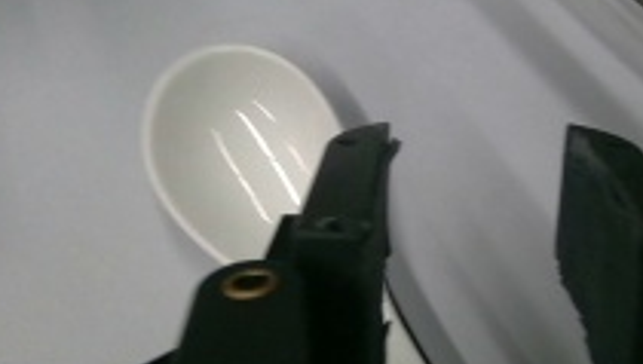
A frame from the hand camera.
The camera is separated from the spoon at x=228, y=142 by 17 centimetres.
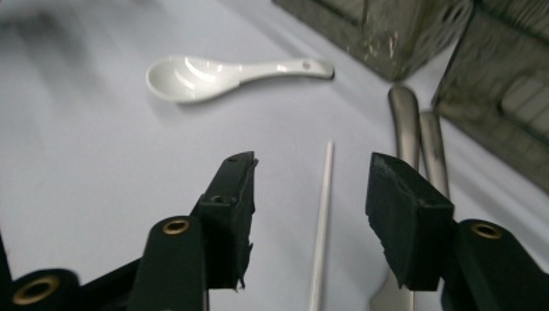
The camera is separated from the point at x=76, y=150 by 23 centimetres.
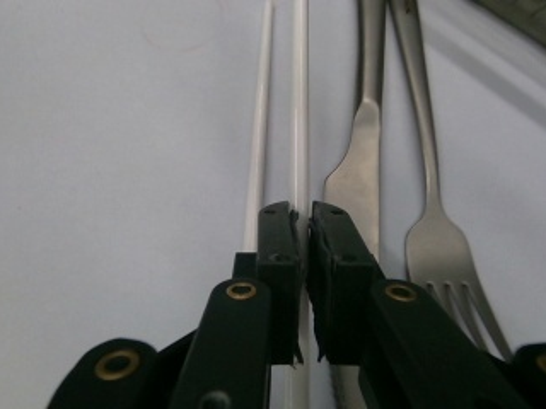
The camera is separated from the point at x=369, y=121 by 15 centimetres.
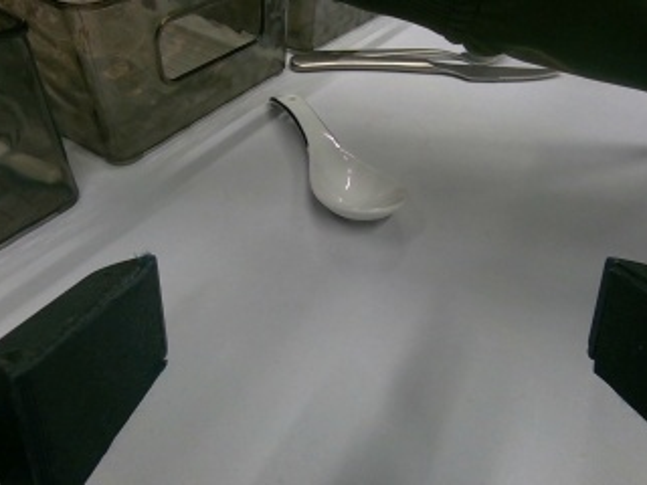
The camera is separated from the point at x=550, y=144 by 29 centimetres.
